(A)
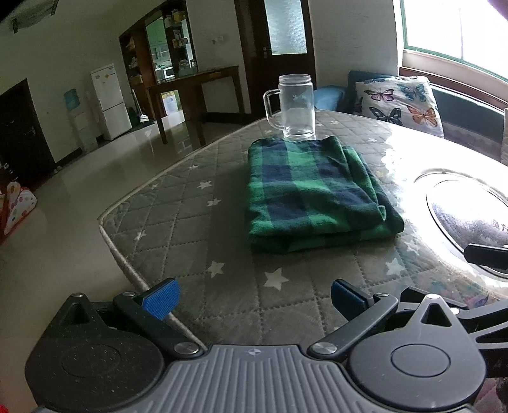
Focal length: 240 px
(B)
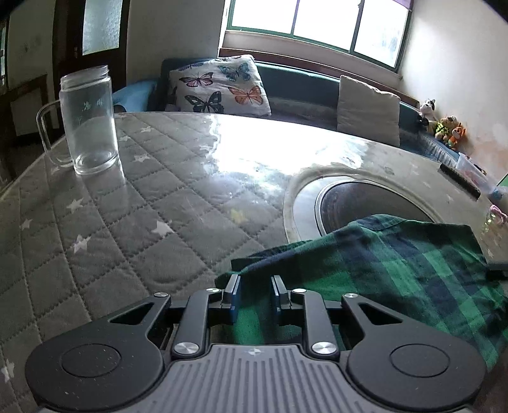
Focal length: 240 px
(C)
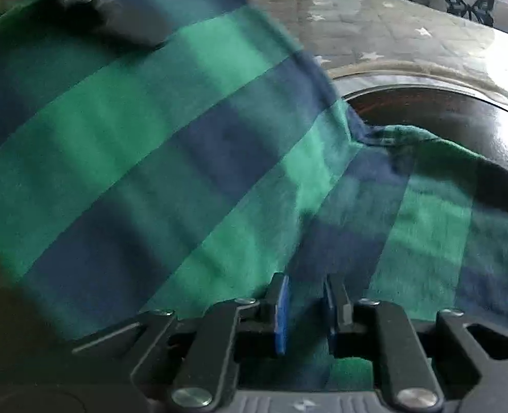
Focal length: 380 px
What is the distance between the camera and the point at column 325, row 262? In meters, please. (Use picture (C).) 0.2 m.
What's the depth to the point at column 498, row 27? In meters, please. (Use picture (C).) 1.1 m.
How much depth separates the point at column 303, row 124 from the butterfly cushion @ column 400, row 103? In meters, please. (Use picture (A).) 0.7 m.
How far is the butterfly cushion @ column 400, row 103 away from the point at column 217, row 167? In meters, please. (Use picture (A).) 1.5 m.
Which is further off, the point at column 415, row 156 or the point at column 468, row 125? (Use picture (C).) The point at column 468, row 125.
